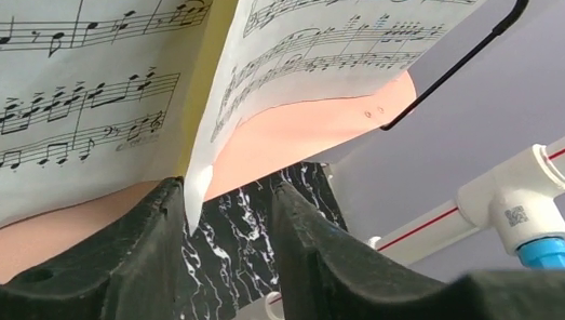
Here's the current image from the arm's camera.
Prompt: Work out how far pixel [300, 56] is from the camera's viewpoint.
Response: The depth is 199mm.

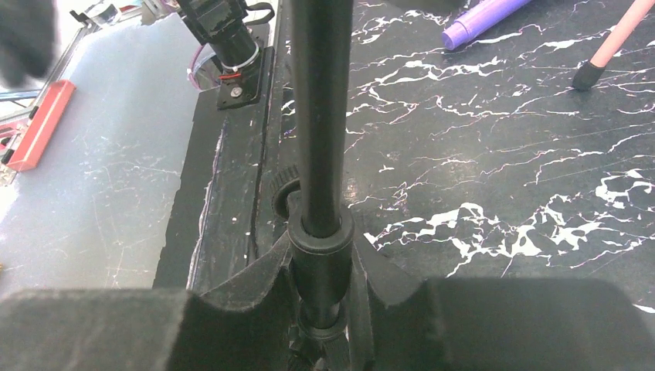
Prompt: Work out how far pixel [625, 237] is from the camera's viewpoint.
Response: The depth is 265mm.

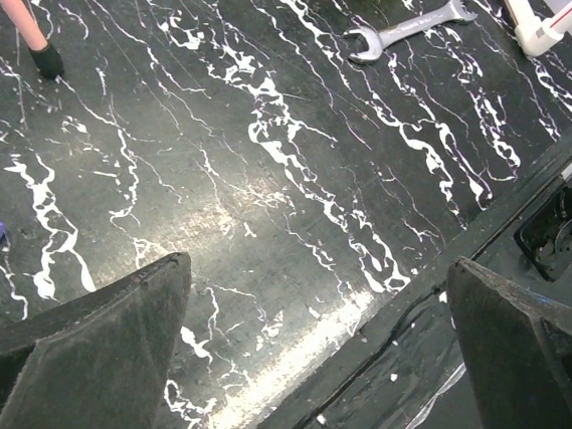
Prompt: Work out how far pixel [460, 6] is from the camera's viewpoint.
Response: The depth is 556mm.

